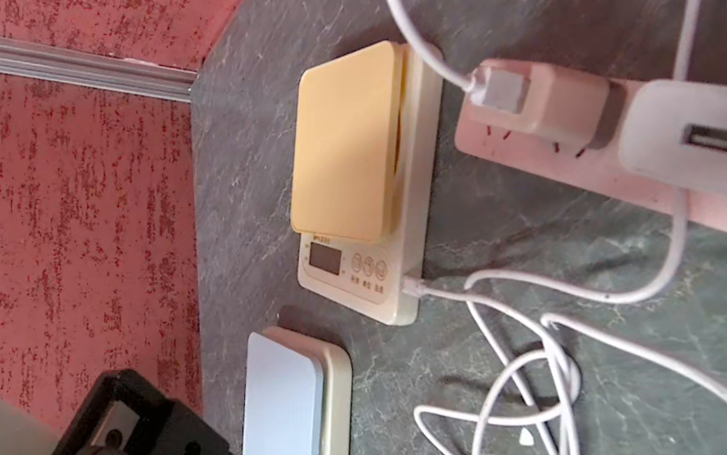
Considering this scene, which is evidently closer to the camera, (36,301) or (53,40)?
(36,301)

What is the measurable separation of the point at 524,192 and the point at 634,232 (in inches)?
2.45

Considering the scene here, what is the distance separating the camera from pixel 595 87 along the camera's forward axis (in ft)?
0.795

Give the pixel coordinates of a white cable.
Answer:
(570,437)

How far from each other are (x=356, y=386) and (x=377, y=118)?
19.3 cm

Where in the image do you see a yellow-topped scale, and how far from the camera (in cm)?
(356, 152), 39.9 cm

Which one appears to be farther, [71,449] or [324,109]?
[324,109]

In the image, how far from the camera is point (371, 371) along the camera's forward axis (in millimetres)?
428

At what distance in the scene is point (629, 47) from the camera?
28.6 cm

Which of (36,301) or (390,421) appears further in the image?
(36,301)

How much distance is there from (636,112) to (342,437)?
32.7cm

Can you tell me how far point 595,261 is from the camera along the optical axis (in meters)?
0.294

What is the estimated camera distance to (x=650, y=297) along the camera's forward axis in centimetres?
27.2

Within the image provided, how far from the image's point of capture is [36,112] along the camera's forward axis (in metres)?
0.728

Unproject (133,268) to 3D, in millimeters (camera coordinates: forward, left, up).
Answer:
(756, 331, -55)

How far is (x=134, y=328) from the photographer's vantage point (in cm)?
73.7

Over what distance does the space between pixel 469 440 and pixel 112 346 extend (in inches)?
21.32

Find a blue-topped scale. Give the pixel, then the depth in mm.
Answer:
[286, 428], 461 mm

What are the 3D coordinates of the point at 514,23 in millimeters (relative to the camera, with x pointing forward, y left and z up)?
(340, -81, 107)

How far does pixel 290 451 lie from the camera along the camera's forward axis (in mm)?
453
